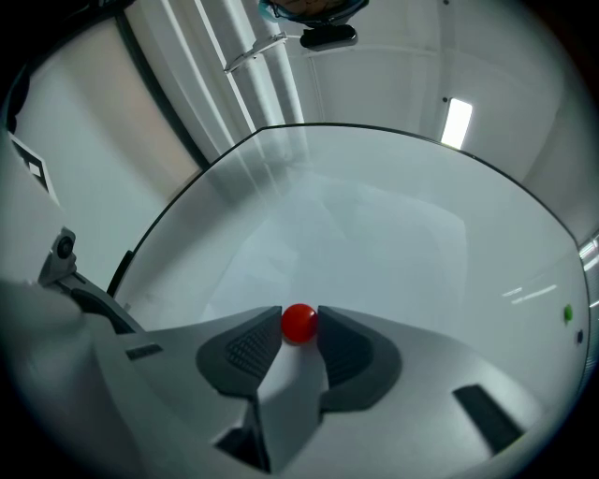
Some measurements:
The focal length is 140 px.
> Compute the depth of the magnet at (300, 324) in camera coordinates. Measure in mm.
About 105 millimetres from the camera.
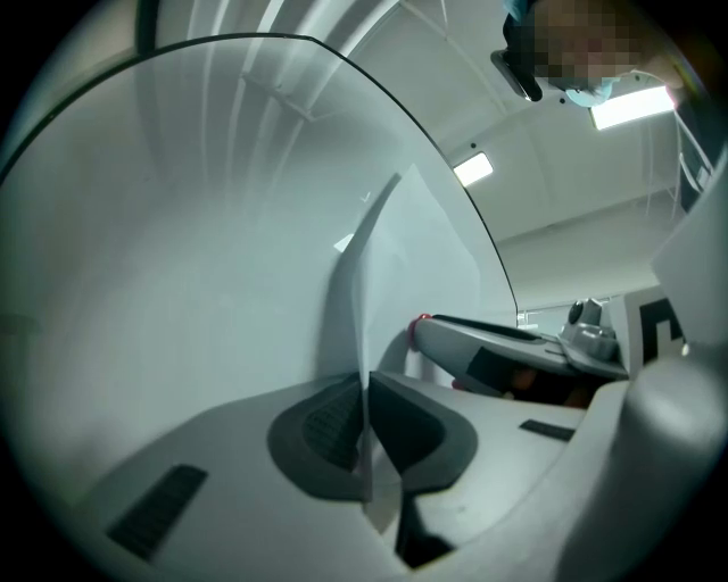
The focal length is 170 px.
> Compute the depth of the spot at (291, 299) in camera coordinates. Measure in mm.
About 88 millimetres from the camera.
